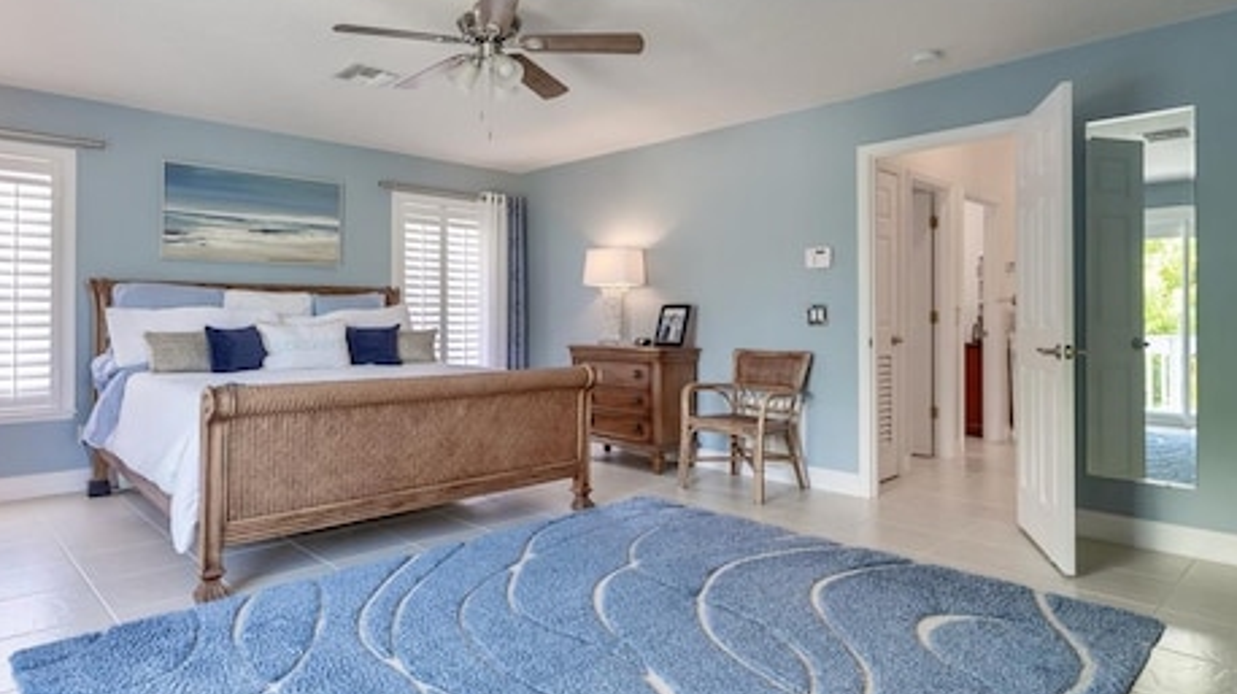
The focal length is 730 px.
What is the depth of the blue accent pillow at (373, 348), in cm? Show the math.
Opposite edges: (346, 345), (399, 345)
Real size ~ 35.1 cm
Size in the image = 399 - 346 = 53 px
Distance from the camera = focal length * real size / size in the image = 730 * 35.1 / 53 = 483.5 cm
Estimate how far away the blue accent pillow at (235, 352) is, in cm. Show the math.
Opposite edges: (207, 350), (266, 350)
Real size ~ 34.0 cm
Size in the image = 266 - 207 = 59 px
Distance from the camera = focal length * real size / size in the image = 730 * 34.0 / 59 = 420.7 cm
